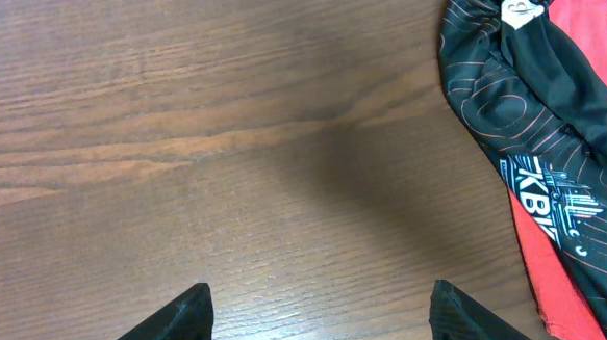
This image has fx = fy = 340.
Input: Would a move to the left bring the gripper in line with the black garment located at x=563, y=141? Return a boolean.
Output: False
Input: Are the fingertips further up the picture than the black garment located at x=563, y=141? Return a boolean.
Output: False.
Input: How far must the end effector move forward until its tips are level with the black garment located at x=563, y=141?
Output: About 168 mm along the axis.
